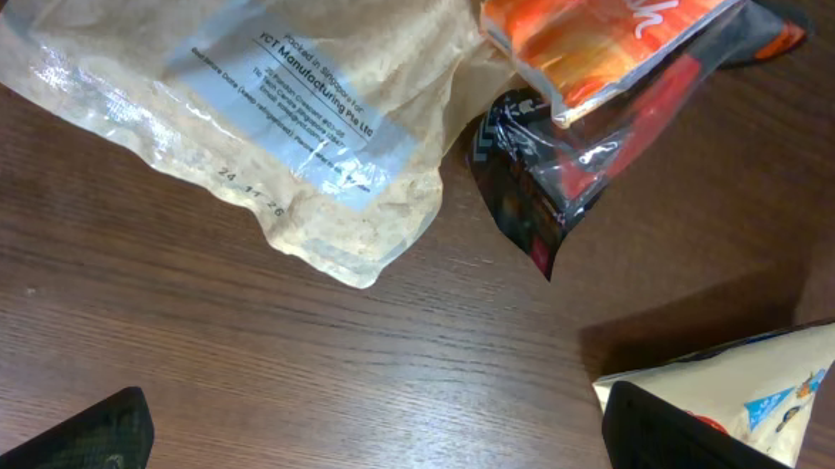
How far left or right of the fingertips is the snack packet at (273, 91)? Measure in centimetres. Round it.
Laterally, the snack packet at (273, 91) lies away from the gripper tips by 3 cm to the left.
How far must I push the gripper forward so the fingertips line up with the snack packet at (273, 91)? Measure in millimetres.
The along-axis distance from the fingertips to the snack packet at (273, 91) works out to 70 mm.
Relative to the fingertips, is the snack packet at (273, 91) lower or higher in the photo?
In the photo, the snack packet at (273, 91) appears higher than the fingertips.
